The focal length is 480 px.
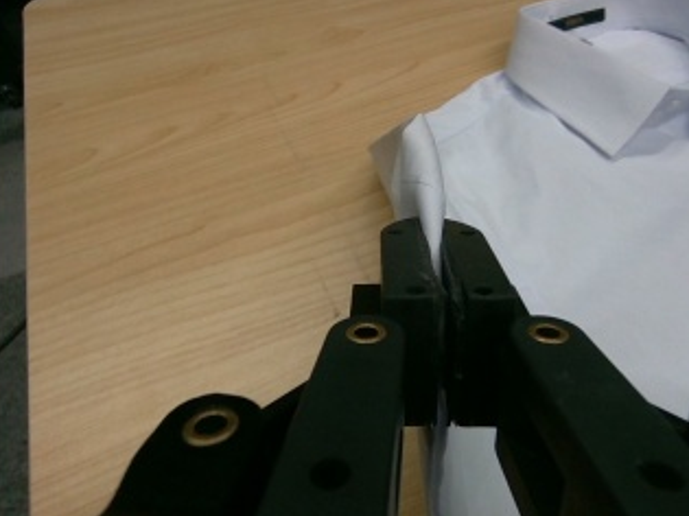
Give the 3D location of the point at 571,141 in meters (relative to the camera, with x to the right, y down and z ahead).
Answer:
(0.141, -0.072, 0.280)

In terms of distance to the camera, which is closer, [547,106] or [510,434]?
[510,434]

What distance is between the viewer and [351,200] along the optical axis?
27.0 centimetres

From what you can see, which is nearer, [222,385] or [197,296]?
[222,385]

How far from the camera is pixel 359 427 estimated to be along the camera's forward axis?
0.184 feet

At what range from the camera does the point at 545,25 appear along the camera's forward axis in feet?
0.960

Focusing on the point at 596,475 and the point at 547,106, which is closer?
the point at 596,475

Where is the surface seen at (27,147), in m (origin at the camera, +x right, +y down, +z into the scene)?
(-0.199, -0.070, 0.316)

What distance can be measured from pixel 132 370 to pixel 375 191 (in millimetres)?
152

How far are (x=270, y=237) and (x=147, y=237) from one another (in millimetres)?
65

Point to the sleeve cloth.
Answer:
(431, 204)

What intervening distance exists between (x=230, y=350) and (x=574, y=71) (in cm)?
25.9

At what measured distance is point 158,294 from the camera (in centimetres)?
23.9

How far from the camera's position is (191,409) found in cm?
6.3

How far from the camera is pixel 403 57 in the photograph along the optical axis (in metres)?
0.357

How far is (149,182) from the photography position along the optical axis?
288mm

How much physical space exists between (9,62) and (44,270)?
1504 millimetres

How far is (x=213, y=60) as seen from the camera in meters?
0.368
